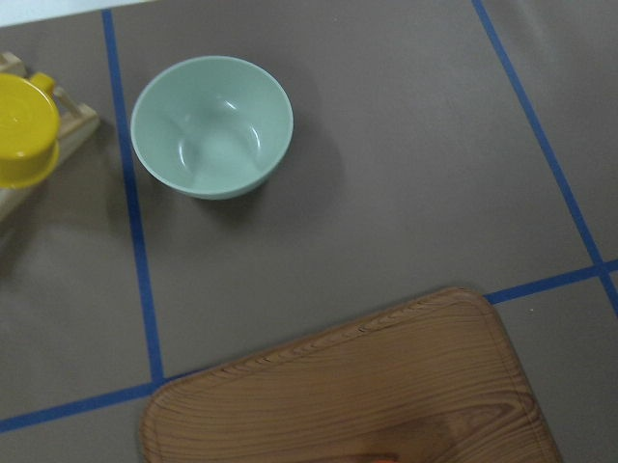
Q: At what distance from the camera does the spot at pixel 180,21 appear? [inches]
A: Maybe 19.0 inches.
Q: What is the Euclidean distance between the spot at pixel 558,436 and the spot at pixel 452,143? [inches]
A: Estimated: 10.8 inches.
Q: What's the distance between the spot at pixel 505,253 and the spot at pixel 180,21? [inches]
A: Looks like 16.1 inches.
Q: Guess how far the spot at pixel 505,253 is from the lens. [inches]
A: The spot at pixel 505,253 sits about 16.1 inches away.
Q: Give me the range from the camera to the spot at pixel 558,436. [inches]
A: It's roughly 14.2 inches from the lens.
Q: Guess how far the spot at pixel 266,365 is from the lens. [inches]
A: Roughly 14.2 inches.
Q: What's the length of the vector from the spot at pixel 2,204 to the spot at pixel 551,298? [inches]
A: It comes to 19.3 inches.
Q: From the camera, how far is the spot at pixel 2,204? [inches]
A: It's about 15.4 inches away.
